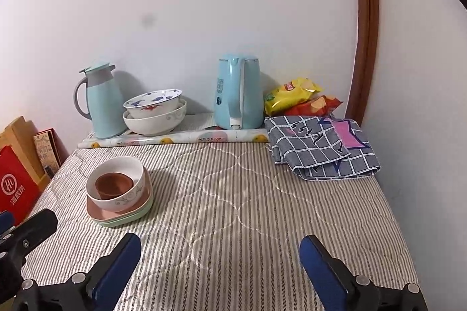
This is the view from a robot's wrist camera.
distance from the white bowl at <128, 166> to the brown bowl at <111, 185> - 2.1in
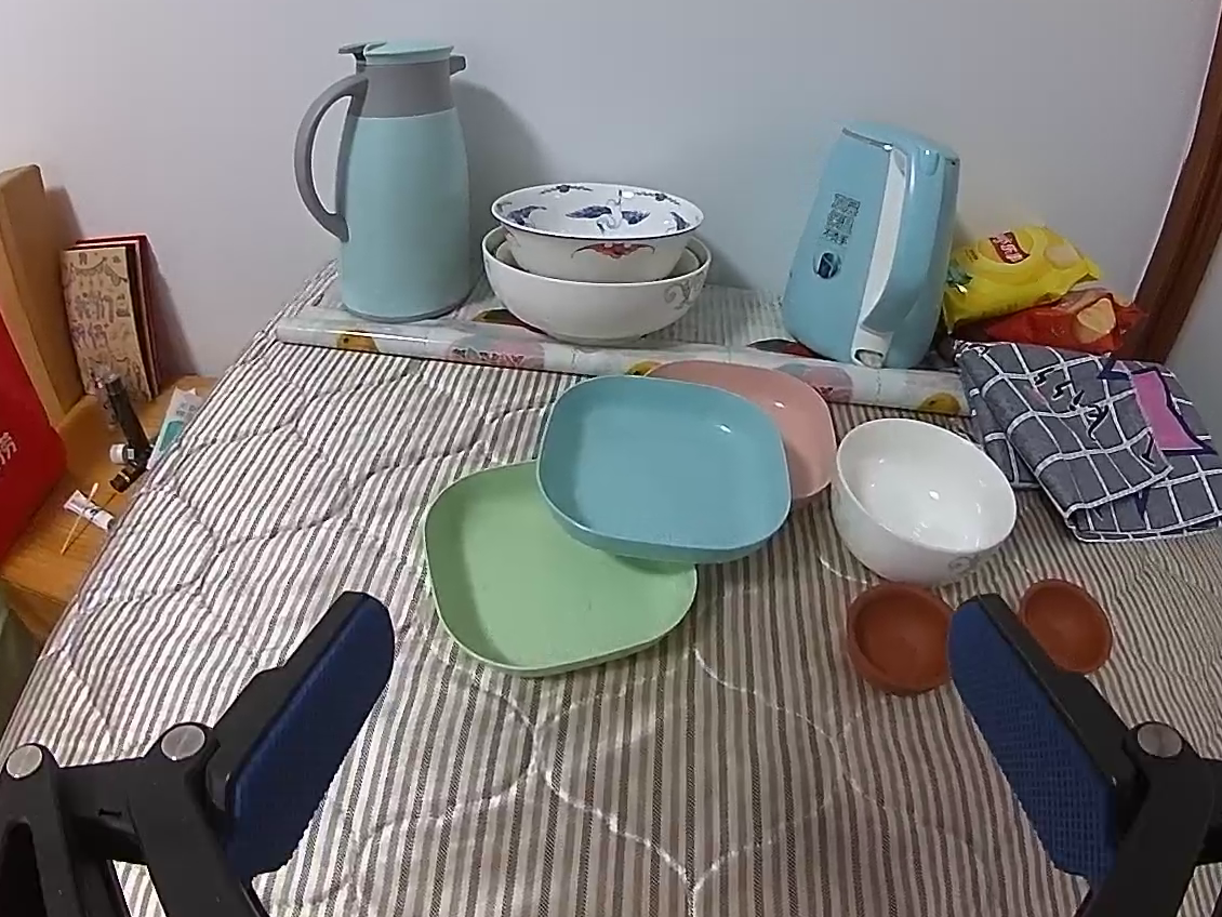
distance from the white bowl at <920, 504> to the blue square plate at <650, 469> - 7.3in
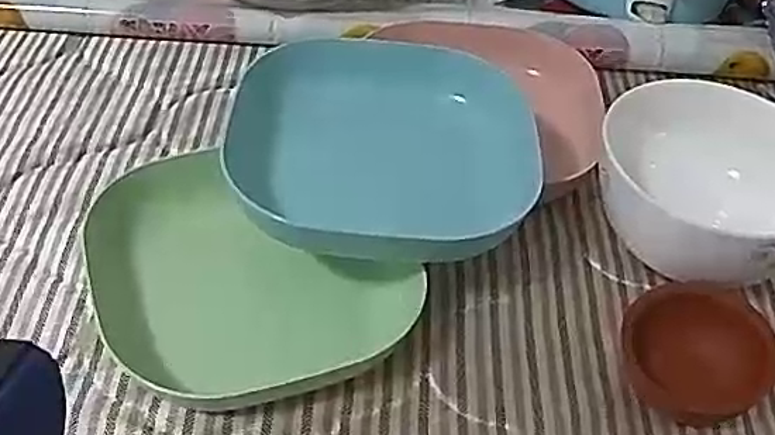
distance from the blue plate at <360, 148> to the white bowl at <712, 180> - 7.3in
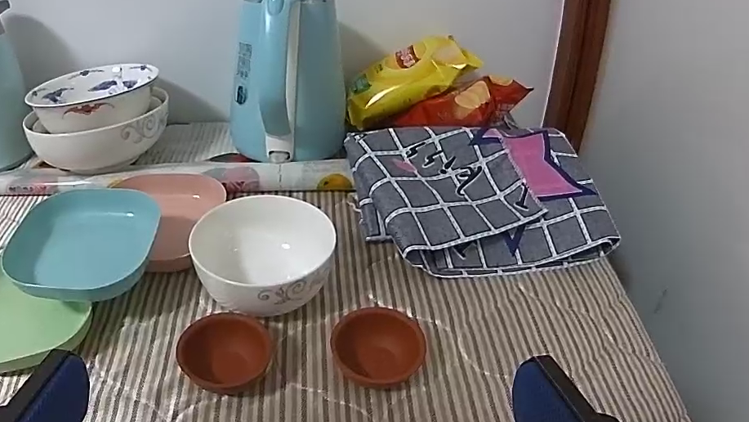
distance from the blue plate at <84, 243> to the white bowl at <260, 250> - 6.6in
